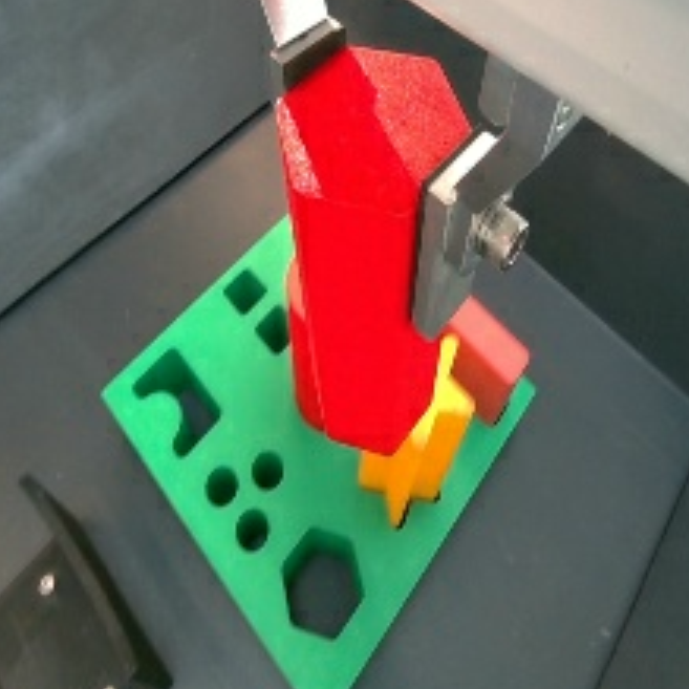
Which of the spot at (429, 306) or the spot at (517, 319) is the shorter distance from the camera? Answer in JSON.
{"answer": "spot at (429, 306)"}
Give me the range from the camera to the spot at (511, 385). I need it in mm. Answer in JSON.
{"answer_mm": 315}
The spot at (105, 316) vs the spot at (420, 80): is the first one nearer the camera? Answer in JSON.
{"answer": false}
